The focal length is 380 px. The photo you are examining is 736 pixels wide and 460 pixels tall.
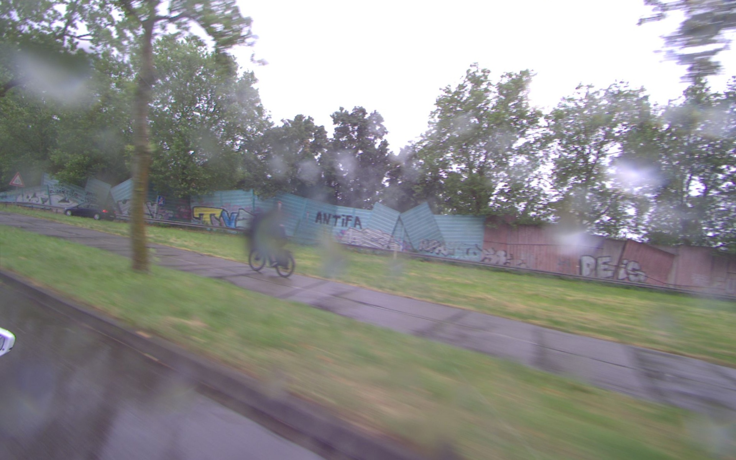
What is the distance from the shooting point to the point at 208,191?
37376mm

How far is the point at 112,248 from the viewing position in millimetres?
13115

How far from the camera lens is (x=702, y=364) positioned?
690cm

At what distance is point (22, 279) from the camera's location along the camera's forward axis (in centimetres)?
608

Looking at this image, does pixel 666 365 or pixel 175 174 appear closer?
pixel 666 365

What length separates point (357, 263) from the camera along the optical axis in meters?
20.6

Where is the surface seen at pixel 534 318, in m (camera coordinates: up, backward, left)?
(-1.79, -8.94, -3.89)

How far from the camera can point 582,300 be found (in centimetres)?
1537

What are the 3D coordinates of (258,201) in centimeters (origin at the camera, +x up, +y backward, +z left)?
(368, -3746, 1104)

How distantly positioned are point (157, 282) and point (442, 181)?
35.3 m

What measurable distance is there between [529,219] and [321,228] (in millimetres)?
19731

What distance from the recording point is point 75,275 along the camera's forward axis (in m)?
6.40

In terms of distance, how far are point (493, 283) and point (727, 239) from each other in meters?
28.0

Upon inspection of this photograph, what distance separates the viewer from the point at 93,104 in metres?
19.3

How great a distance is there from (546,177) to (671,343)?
1303 inches

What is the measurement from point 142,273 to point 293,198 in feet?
99.3

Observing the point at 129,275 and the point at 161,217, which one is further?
the point at 161,217

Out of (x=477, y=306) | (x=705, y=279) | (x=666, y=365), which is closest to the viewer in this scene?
(x=666, y=365)

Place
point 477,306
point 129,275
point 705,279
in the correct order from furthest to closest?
point 705,279 → point 477,306 → point 129,275

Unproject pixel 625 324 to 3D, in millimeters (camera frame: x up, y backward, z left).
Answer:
(-2289, -10751, -7277)

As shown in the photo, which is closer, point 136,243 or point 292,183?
point 136,243

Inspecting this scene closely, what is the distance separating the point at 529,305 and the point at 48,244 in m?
14.4

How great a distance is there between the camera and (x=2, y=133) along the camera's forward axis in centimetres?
3807
